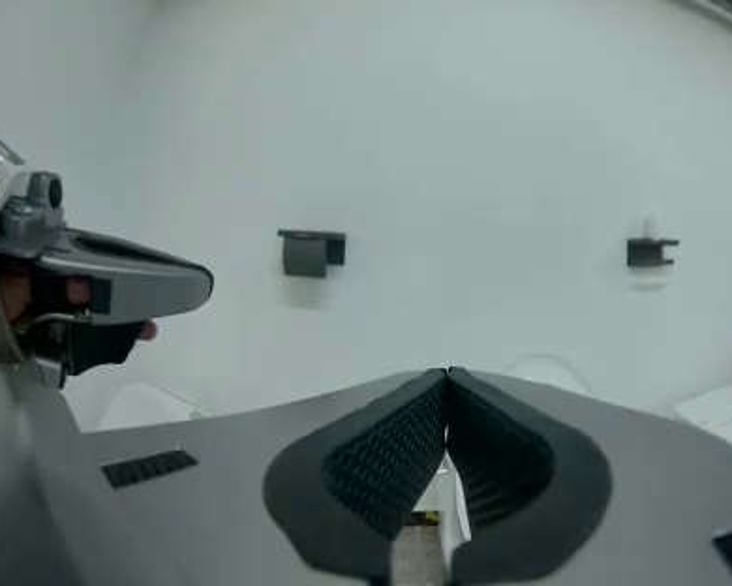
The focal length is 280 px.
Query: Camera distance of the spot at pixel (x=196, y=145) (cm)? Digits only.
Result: 89.7
